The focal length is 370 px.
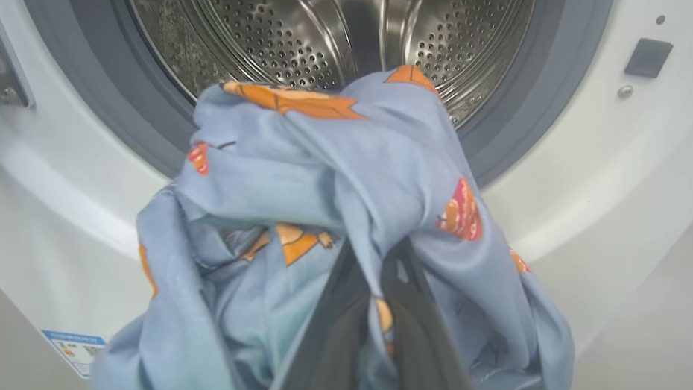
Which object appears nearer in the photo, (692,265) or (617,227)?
(617,227)

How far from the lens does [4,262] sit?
0.314 meters

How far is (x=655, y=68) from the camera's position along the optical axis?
0.634 feet

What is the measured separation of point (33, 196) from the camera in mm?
267

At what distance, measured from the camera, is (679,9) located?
0.564 feet

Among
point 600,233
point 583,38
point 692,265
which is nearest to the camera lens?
point 583,38

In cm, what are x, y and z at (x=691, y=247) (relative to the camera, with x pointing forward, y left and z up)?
(68.5, -72.2, -11.5)

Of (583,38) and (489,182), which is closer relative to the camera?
(583,38)

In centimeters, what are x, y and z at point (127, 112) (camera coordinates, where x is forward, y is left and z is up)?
(24.1, 13.8, 5.2)

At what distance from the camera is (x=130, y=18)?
10.41 inches

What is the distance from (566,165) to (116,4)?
1.075 ft

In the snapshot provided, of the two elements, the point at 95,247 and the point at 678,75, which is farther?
the point at 95,247

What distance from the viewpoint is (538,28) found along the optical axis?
202mm

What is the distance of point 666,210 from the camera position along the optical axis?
24.0 centimetres

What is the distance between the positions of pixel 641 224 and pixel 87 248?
41.9 cm

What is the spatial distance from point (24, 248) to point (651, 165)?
1.514 ft

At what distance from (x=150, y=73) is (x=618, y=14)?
310 millimetres

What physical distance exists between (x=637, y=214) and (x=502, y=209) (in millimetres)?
96

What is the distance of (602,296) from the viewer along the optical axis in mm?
308

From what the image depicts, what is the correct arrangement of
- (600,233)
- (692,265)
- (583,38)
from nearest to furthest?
(583,38) < (600,233) < (692,265)

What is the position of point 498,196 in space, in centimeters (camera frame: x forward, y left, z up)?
(26.6, -11.4, -0.2)

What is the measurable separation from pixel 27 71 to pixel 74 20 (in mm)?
49

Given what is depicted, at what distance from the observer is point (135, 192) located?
0.282 m
